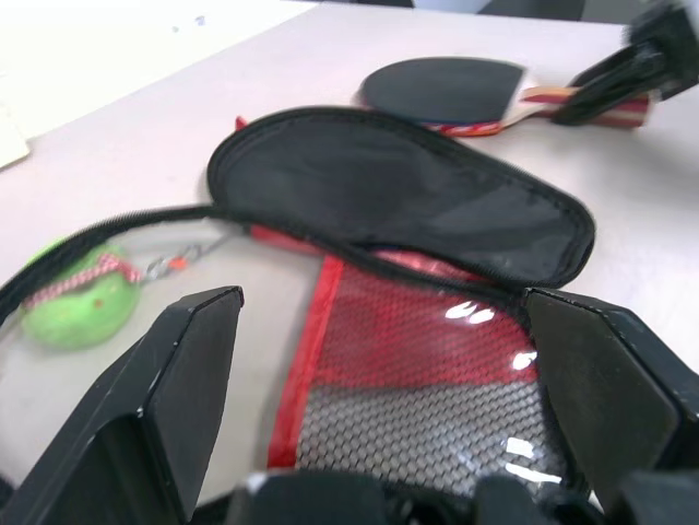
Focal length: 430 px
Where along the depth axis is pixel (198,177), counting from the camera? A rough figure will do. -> I'd say 34 centimetres.
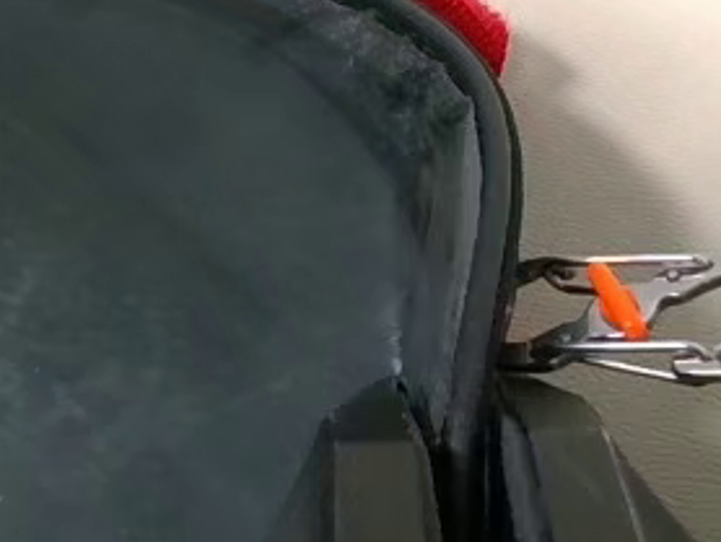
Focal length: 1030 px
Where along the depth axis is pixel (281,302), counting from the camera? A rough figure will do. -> I'd say 11 centimetres.
